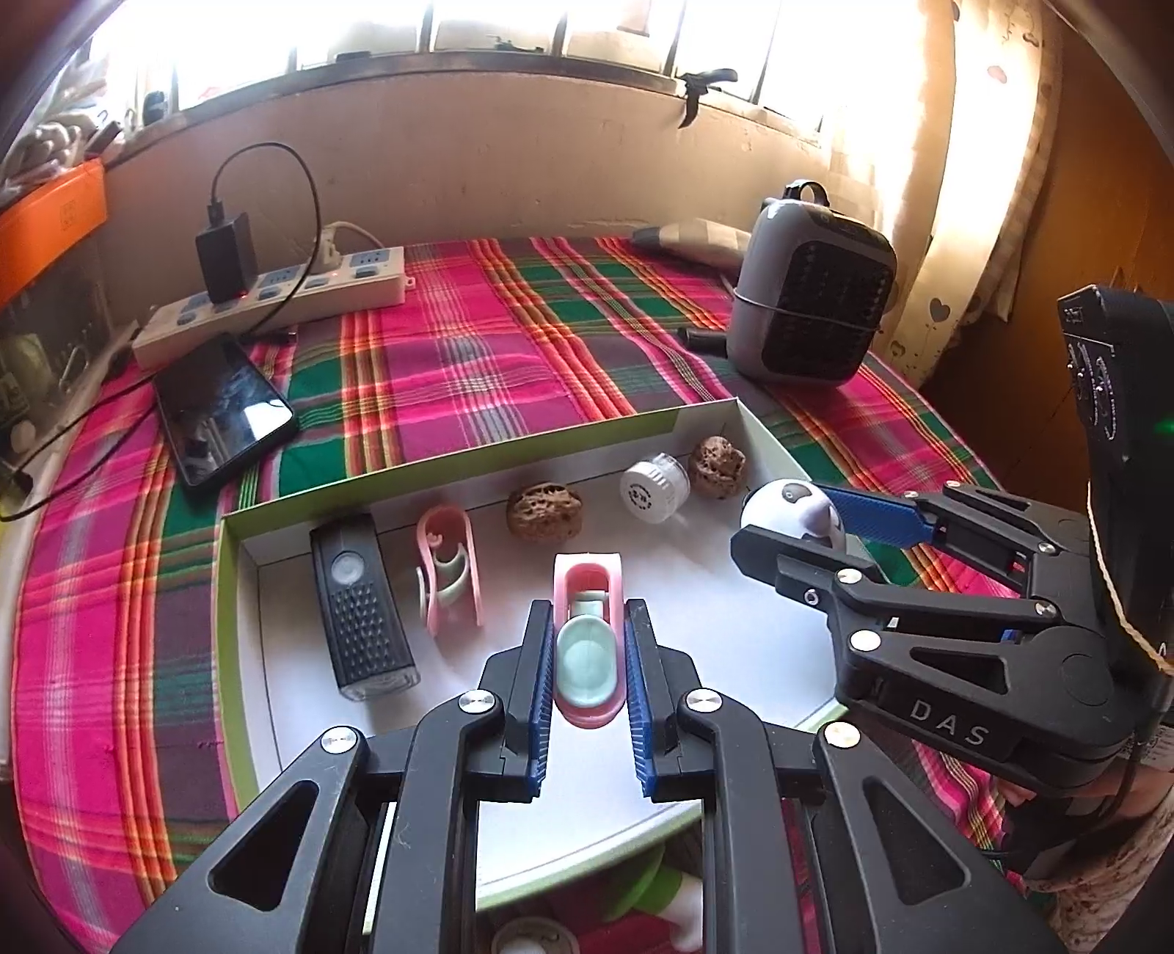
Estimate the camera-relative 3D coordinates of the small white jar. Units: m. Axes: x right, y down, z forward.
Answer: (0.027, -0.006, 0.183)
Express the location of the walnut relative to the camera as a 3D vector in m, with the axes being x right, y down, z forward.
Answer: (-0.015, 0.004, 0.168)
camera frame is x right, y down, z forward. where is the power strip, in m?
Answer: (-0.177, -0.155, 0.277)
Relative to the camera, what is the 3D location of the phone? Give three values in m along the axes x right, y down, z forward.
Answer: (-0.214, -0.053, 0.197)
